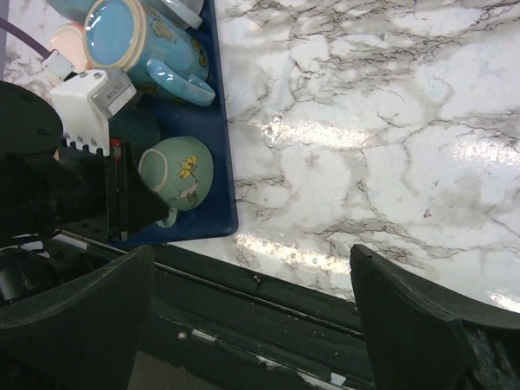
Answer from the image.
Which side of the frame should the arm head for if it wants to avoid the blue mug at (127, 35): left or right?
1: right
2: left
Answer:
1: right
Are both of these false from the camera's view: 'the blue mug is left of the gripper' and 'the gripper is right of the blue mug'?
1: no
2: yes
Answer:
1: no
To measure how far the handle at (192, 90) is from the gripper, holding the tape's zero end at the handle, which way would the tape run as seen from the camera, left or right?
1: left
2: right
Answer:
2: right
